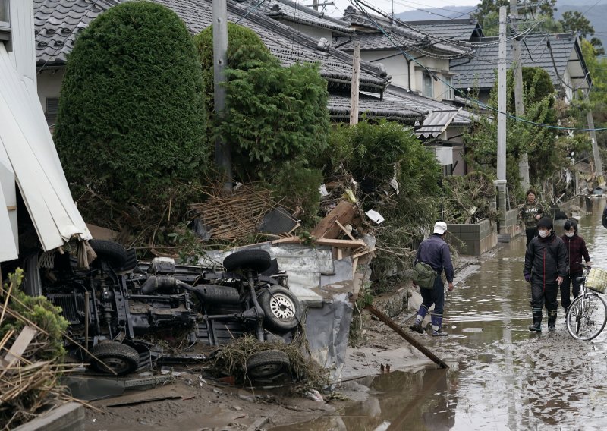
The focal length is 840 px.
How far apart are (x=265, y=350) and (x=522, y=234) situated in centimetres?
2352

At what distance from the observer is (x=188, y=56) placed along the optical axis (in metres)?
10.9

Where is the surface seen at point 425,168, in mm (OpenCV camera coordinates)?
(2258, -865, 15586)

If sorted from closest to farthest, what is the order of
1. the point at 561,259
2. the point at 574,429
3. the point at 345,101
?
the point at 574,429 < the point at 561,259 < the point at 345,101

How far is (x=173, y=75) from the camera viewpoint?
1062 centimetres

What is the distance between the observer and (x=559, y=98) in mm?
49906

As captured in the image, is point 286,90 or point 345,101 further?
point 345,101

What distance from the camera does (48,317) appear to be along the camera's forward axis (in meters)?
6.19

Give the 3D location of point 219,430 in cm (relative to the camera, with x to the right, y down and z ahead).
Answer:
(-75, 193, 755)

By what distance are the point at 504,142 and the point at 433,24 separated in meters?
21.8

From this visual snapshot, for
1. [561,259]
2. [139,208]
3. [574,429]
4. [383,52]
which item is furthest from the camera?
[383,52]

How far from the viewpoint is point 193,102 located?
428 inches

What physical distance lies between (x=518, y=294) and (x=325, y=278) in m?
7.73

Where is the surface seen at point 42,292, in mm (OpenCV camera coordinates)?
(-2594, 764, 8344)

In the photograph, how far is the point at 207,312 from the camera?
9398 millimetres

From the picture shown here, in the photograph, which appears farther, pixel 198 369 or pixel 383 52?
pixel 383 52

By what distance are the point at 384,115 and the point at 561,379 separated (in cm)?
1139

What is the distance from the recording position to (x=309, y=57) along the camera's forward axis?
20562 millimetres

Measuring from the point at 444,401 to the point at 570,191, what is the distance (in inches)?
1597

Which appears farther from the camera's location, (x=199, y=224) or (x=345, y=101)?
(x=345, y=101)

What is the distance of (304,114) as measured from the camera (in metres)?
11.8

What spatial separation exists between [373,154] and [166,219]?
464cm

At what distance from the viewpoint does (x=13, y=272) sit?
831 centimetres
